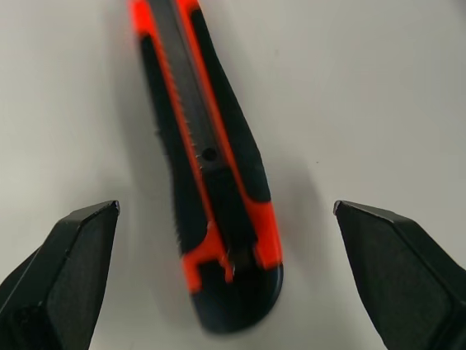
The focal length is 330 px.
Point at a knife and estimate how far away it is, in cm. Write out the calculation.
Pixel: (210, 178)
Edges: (171, 167), (257, 148)
Span in the image = sqrt((257 - 171)^2 + (167 - 148)^2) = 88 px
True span: about 3.2 cm
Distance from the camera = focal length * true span / span in the image = 330 * 3.2 / 88 = 12.0 cm
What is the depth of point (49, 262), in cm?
6.6
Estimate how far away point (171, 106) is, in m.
0.12
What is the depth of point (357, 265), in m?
0.09
